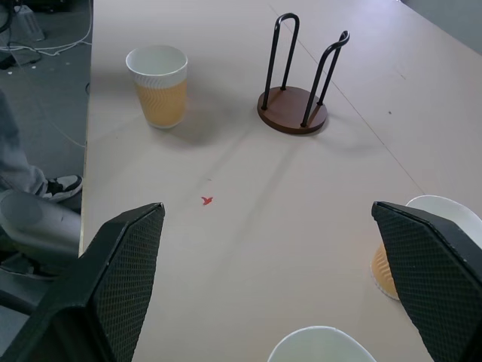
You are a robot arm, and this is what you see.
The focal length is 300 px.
Could you tell me the width of the cup at x=158, y=67?
[a] 0.028 metres [b] 0.061 metres
Answer: [b] 0.061 metres
Longest visible extent of the cup at x=158, y=67?
[a] 0.101 metres [b] 0.056 metres
Answer: [a] 0.101 metres
